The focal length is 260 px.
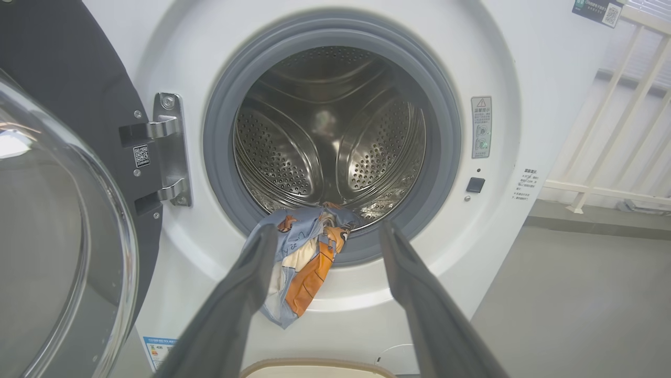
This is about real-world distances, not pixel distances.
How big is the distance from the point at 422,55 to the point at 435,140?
4.44 inches

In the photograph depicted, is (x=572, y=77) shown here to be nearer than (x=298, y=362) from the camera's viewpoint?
Yes

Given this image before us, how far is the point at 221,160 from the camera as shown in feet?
1.046

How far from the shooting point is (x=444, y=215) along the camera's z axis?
384mm

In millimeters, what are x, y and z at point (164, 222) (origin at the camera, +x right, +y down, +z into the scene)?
(-223, 53, 332)

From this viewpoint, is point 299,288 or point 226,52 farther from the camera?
point 299,288

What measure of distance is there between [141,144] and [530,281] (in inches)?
44.50

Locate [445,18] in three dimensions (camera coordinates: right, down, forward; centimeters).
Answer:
(12.1, -17.9, 27.1)

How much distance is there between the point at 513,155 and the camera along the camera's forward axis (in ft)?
1.095

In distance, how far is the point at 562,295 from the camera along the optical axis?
2.707ft

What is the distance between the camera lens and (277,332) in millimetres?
425

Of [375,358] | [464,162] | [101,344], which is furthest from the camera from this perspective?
[375,358]

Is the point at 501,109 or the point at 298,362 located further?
the point at 298,362

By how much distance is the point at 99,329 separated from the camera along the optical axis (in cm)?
17.9

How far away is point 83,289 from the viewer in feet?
0.640

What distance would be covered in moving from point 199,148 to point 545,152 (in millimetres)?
447

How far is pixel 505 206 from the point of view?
363 mm

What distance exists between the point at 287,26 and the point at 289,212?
0.278 m

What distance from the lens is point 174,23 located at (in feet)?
0.816

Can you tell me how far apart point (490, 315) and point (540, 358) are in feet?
0.466

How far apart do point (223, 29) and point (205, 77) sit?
0.054 metres

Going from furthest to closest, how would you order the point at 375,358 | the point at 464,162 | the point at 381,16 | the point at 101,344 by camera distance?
the point at 375,358 → the point at 464,162 → the point at 381,16 → the point at 101,344

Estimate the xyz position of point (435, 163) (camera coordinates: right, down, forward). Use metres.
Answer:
(0.141, -0.028, 0.356)
